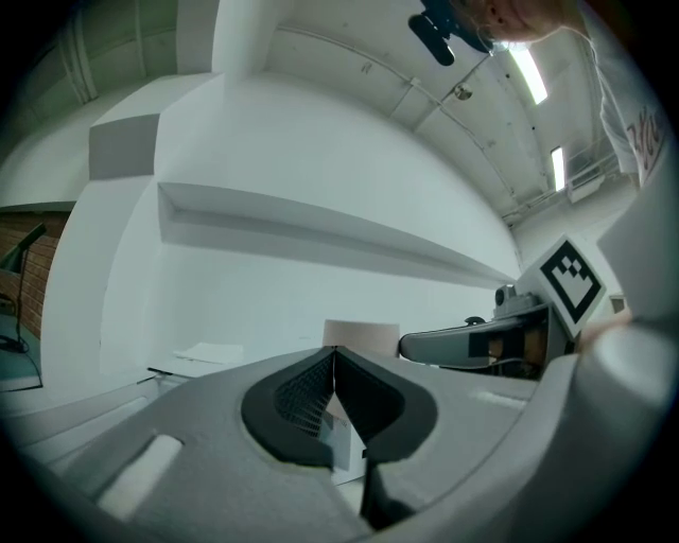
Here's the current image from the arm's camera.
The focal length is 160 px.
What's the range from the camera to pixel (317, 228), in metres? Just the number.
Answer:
0.675
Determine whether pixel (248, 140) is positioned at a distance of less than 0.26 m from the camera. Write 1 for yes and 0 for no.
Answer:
0
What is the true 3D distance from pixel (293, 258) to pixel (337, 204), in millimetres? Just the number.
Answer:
269
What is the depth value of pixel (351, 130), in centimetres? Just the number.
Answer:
83.6
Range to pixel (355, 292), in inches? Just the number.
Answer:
26.7
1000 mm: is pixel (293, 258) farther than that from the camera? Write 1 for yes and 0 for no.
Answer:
0
